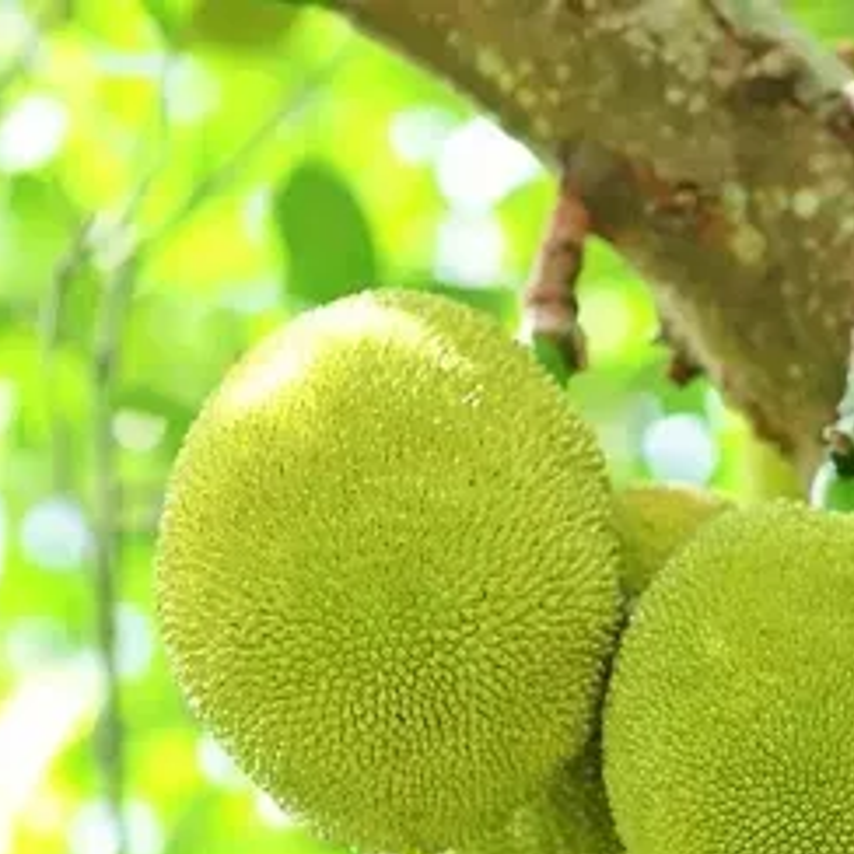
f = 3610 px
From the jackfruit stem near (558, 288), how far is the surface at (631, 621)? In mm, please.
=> approximately 302 mm
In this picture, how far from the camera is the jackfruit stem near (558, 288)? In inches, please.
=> approximately 84.0 in
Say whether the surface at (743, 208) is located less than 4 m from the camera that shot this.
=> yes
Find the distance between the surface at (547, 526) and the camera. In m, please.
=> approximately 1.902 m
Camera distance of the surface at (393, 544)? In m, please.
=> approximately 1.845 m
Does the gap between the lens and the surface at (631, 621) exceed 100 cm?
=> yes
